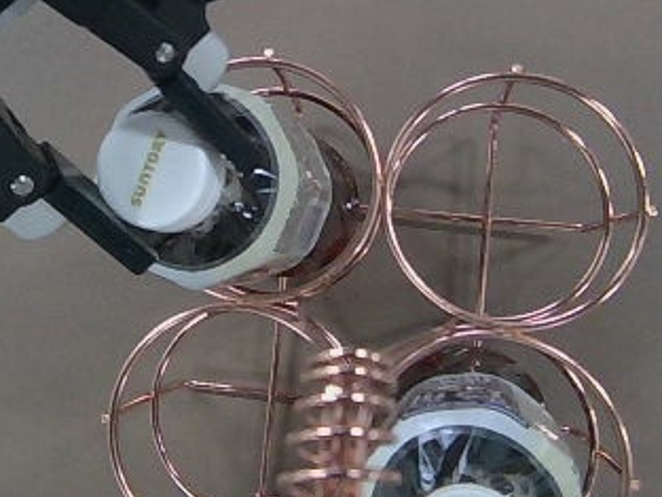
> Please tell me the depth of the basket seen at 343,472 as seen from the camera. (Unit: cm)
31.9 centimeters.
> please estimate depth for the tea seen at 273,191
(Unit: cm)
26.7 centimeters.
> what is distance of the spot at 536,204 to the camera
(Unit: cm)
46.1 centimeters.
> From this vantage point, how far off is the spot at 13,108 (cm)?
46.6 centimeters.
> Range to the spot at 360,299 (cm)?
46.0 centimeters.
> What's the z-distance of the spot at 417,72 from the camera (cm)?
46.4 centimeters.
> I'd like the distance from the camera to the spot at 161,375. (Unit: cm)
45.7 centimeters.
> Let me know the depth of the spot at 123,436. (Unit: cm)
45.8 centimeters.
